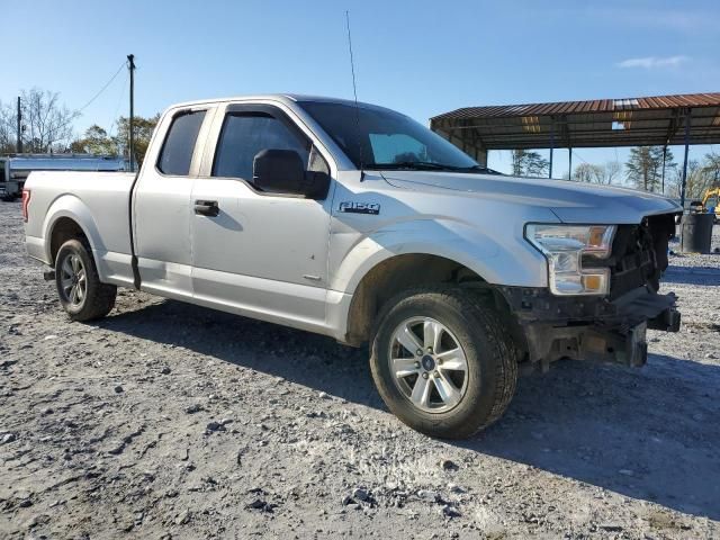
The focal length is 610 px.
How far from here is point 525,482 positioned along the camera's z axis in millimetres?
2998

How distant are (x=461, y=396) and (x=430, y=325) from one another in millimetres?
418

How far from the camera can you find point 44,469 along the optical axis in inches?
116

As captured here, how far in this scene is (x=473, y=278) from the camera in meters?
3.70

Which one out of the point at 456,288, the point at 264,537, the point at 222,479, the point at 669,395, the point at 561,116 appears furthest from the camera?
the point at 561,116

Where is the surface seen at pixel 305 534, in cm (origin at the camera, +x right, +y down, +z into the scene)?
(-22, 108, 249)

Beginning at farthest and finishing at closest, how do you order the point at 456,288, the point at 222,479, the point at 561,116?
1. the point at 561,116
2. the point at 456,288
3. the point at 222,479

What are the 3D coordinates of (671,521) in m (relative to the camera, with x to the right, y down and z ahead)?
(1.35, 1.09, 2.67)

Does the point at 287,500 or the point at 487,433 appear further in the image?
the point at 487,433

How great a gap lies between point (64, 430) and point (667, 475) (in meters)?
3.22

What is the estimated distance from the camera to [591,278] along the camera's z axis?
3.07m

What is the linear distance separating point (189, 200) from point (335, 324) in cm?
160

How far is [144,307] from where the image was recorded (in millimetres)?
6555

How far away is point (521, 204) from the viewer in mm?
3117

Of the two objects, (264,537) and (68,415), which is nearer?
(264,537)

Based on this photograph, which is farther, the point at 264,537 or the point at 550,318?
the point at 550,318

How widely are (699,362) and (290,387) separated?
331 cm

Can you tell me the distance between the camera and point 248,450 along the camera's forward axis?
3223 millimetres

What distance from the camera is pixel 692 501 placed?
9.30 feet

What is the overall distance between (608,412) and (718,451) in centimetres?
68

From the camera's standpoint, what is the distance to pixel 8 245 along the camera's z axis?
12008mm

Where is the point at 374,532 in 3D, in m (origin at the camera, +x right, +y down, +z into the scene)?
(0.06, 1.08, 2.52)

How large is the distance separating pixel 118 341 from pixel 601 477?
3998mm
